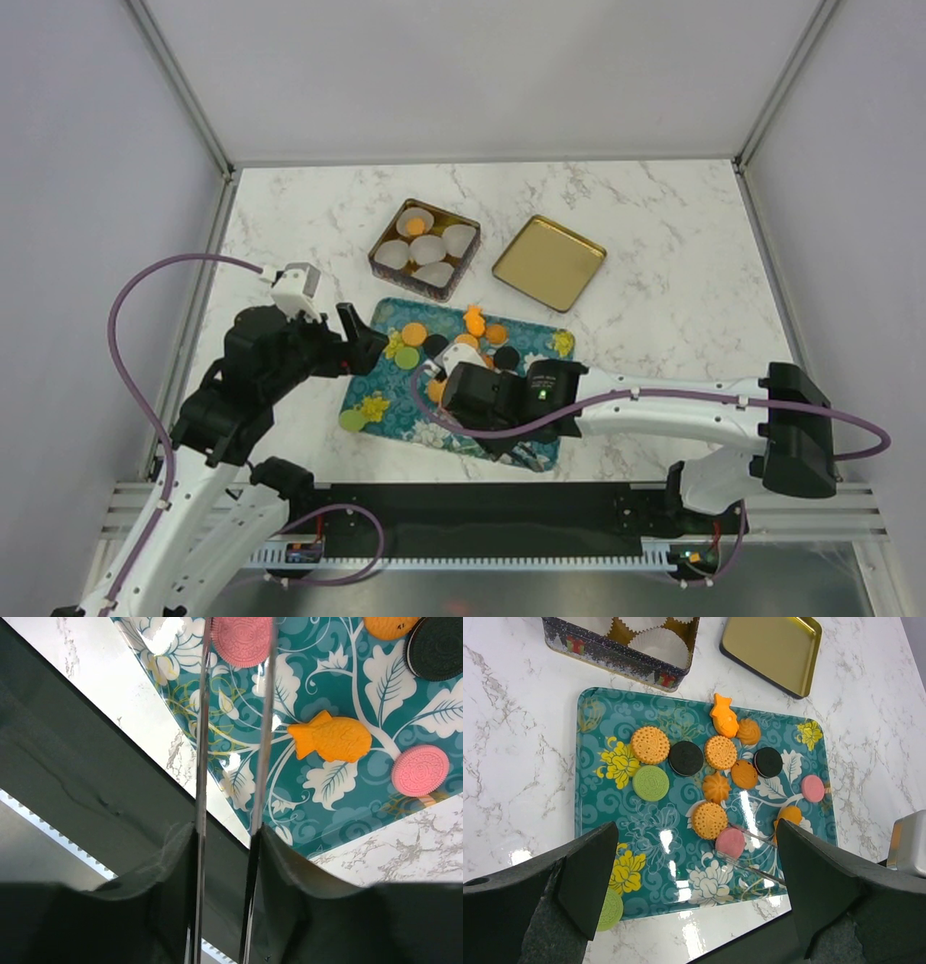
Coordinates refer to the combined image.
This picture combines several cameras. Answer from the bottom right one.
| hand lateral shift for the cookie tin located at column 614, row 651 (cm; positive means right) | -9 |
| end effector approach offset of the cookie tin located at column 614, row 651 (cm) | 25 |
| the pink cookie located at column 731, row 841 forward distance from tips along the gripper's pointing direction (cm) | 10 |
